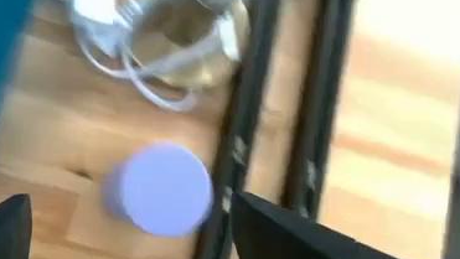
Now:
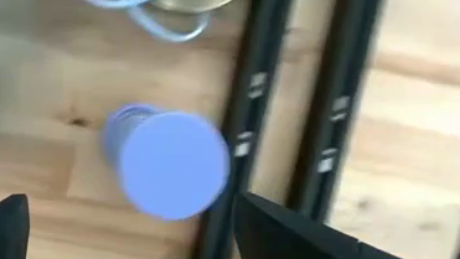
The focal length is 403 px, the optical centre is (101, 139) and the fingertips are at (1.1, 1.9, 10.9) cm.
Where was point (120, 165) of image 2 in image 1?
[122, 193]
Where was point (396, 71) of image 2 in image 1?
[355, 151]
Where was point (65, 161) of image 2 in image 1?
[66, 207]
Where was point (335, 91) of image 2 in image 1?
[305, 160]
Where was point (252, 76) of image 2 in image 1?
[234, 143]
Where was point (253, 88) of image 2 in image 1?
[236, 151]
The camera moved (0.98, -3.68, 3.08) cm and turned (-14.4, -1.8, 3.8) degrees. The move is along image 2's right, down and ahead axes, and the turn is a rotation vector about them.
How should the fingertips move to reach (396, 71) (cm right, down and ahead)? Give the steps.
Match in image 1: (355, 151)
Lens distortion: small
Corrected for the turn = (355, 151) rotated by (14.4, 1.8, -3.8) degrees = (378, 29)
Parallax in y = 29 − 71 = -42 px
Pixels from centre = 29 − 139 = -110 px
Depth = (focal length × move down − pixels from centre × move ahead) / parallax = (403 × (-3.68) − (-110) × 3.08) / (-42) = (-1483.04 − (-338.8)) / (-42) = -1144.24 / (-42) = 27.2 cm
Right of the camera ≈ 20.2 cm
Down from the camera ≈ -4.7 cm
Offset = (right, down, depth) − fingertips = (20.2, -4.7, 27.2) − (1.1, 1.9, 10.9) = (19.1, -6.6, 16.3) cm
Would closing now pinch that exact spot? no
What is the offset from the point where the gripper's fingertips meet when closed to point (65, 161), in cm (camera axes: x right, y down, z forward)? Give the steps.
Match in image 1: (66, 207)
Lens distortion: small
Corrected for the turn = (66, 207) rotated by (14.4, 1.8, -3.8) degrees = (80, 107)
Parallax in y = 107 − 161 = -54 px
Pixels from centre = 107 − 139 = -32 px
Depth = (focal length × move down − pixels from centre × move ahead) / parallax = (403 × (-3.68) − (-32) × 3.08) / (-54) = (-1483.04 − (-98.56)) / (-54) = -1384.48 / (-54) = 25.6 cm
Right of the camera = (x − centre x) × depth / focal length = (65 − 101) × 25.6 / 403 = -2.3 cm
Down from the camera = (y − centre y) × depth / focal length = (161 − 139) × 25.6 / 403 = 1.4 cm
Offset = (right, down, depth) − fingertips = (-2.3, 1.4, 25.6) − (1.1, 1.9, 10.9) = (-3.4, -0.5, 14.7) cm
Would closing now pinch that exact spot? no
